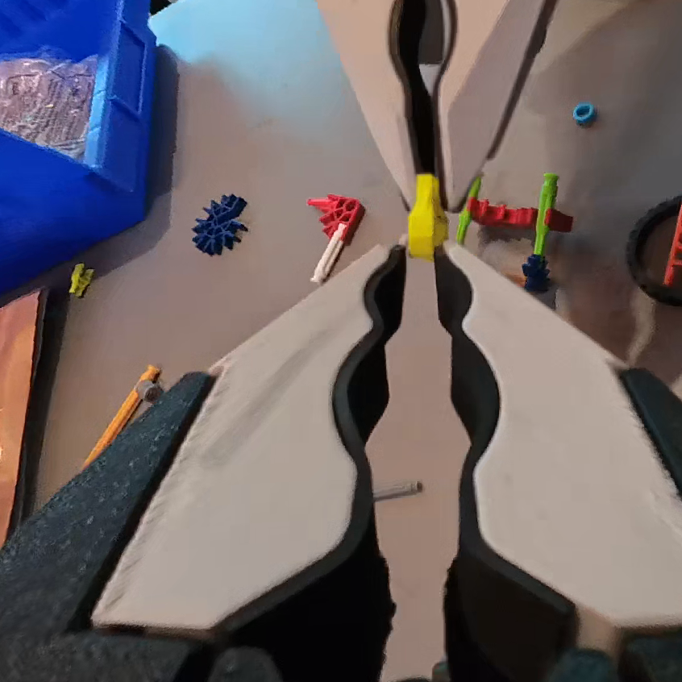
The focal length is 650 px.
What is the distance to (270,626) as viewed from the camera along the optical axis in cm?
6.7

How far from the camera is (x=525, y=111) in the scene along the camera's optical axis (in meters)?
0.30

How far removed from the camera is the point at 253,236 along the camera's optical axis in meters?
0.37

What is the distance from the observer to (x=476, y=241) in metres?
0.28

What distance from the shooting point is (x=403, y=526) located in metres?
0.25

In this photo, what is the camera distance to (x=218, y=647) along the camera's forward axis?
2.57 inches

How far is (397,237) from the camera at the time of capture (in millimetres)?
311

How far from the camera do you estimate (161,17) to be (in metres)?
0.54

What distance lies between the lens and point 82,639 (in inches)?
2.63

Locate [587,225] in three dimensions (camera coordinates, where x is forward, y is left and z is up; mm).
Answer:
(257, -104, 49)
